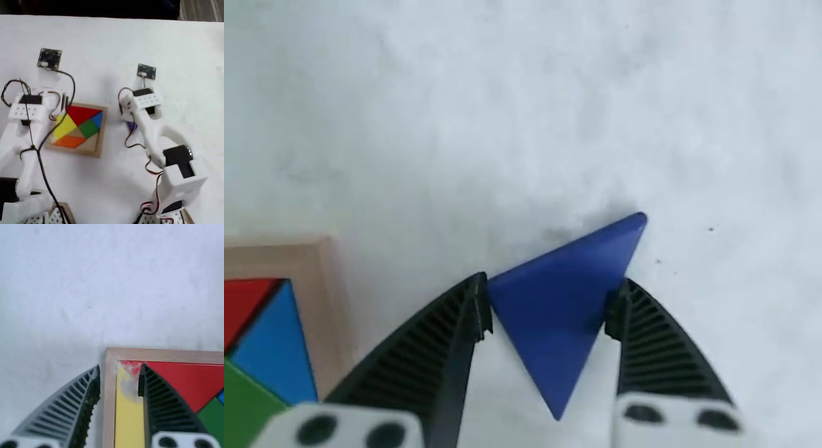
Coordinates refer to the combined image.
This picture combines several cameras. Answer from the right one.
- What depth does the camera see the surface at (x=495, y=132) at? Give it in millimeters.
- 106 millimeters
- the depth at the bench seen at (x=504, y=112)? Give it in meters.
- 0.104 meters
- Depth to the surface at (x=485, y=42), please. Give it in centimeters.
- 10.0 centimeters
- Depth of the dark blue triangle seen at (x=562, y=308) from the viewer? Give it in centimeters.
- 11.3 centimeters
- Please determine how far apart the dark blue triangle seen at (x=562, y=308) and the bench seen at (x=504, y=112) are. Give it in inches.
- 2.1 inches
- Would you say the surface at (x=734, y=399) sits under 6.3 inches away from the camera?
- Yep
